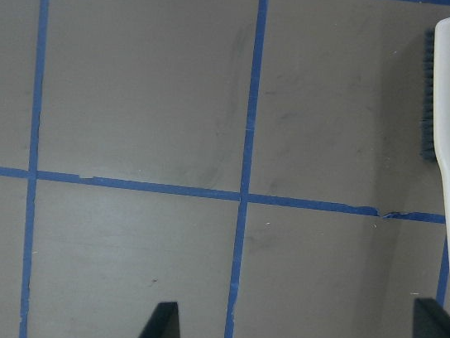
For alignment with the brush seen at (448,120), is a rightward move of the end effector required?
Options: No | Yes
Yes

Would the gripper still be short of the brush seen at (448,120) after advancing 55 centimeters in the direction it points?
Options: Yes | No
No

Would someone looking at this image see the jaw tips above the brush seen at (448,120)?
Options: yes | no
no

